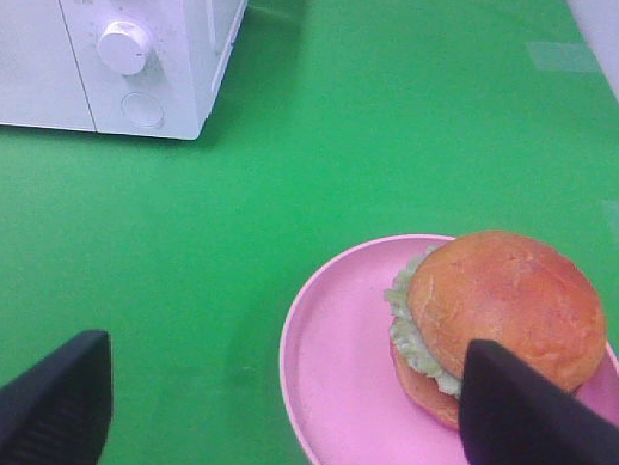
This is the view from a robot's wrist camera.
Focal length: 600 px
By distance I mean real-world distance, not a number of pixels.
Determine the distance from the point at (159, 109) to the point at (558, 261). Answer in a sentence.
The real-world distance between the point at (159, 109) and the point at (558, 261) is approximately 0.327 m.
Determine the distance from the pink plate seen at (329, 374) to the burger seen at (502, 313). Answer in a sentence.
The real-world distance between the pink plate seen at (329, 374) and the burger seen at (502, 313) is approximately 0.121 m.
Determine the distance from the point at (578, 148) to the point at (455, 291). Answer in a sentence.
The real-world distance between the point at (578, 148) and the point at (455, 291) is approximately 0.288 m.
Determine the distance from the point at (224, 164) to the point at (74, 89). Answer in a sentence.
The real-world distance between the point at (224, 164) and the point at (74, 89) is approximately 0.135 m.
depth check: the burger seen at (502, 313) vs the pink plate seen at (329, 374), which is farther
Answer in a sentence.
Seen from the camera, of the burger seen at (502, 313) and the pink plate seen at (329, 374) the further one is the pink plate.
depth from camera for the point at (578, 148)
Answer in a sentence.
Measured from the camera, the point at (578, 148) is 0.542 m away.
